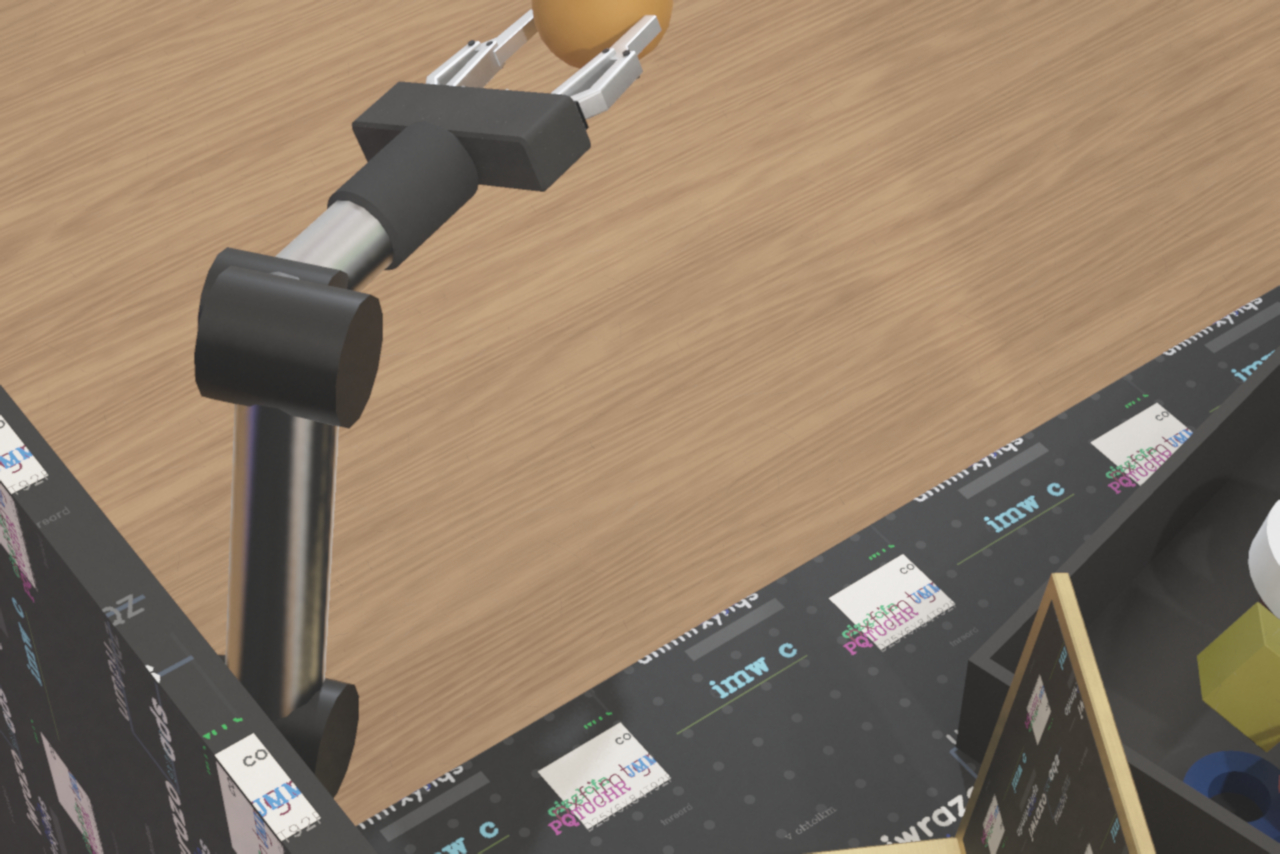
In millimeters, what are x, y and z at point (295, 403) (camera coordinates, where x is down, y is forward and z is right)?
(-10, 1113, -142)

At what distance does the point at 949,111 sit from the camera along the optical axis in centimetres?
309.1

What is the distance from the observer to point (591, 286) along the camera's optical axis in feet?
9.49

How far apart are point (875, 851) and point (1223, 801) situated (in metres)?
0.19

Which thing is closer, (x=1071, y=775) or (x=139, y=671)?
(x=139, y=671)

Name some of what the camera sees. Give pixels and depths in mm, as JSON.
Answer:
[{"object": "block", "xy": [1246, 676], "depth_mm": 1345}]

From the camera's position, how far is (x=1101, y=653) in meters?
1.47

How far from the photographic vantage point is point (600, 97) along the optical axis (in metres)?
1.46

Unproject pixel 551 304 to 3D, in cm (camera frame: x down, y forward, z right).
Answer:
(-13.1, 287.5, -9.4)

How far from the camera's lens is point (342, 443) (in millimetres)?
2738

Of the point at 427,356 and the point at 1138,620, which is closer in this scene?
the point at 1138,620

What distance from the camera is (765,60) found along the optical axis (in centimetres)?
315.3

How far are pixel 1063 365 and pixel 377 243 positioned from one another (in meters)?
1.52

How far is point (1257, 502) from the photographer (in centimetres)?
154.1

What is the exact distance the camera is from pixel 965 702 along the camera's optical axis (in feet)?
4.58

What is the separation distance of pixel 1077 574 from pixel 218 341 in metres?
0.52

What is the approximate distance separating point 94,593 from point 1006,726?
1.887ft
